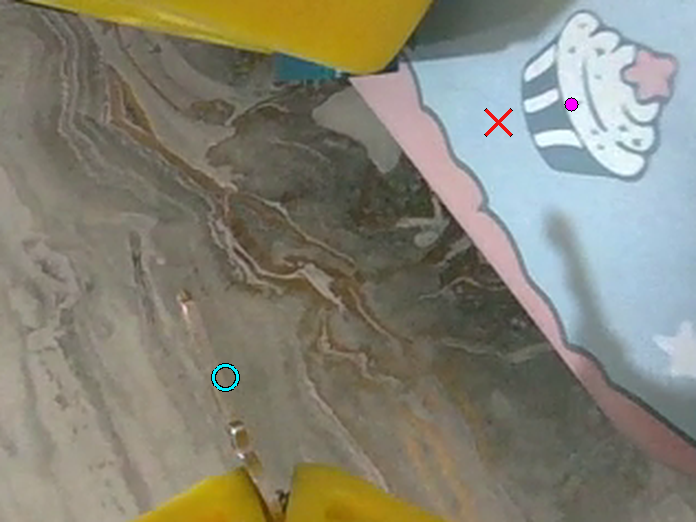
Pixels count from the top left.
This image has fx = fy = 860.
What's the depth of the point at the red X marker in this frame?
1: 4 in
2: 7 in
1
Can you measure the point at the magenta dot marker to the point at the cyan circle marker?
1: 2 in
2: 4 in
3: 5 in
2
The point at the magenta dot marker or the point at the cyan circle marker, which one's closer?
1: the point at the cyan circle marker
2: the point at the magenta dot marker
2
